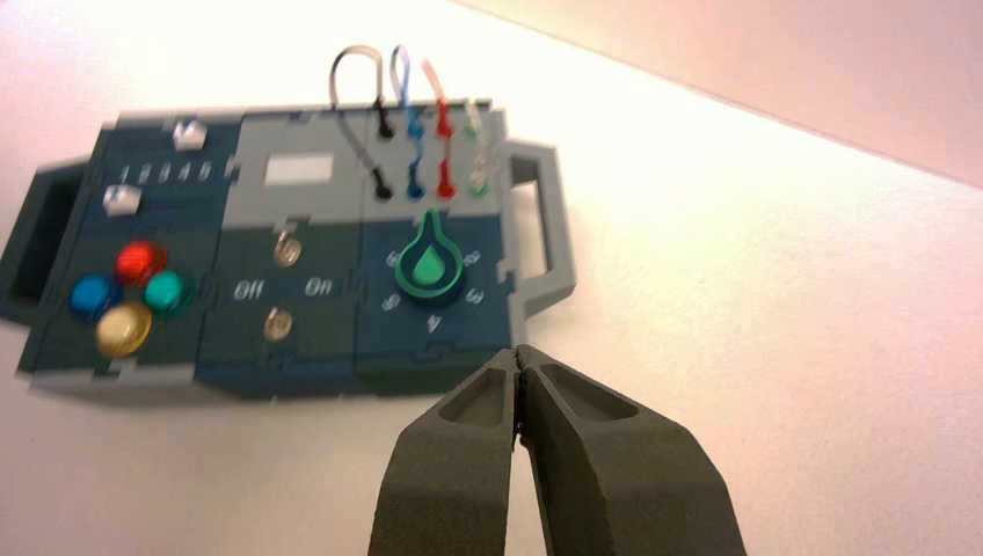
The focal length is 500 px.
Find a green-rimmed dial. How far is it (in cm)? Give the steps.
Position in the image: (428, 265)
Endpoints: (413, 298), (449, 239)
Apparent size = √((449 - 413)² + (298 - 239)²) = 69 px
True size ≈ 4.4 cm
Depth = focal length × true size / apparent size = 500 × 4.4 / 69 = 31.9 cm
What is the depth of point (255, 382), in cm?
31.4
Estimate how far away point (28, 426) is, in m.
0.373
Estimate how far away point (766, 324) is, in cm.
40.8
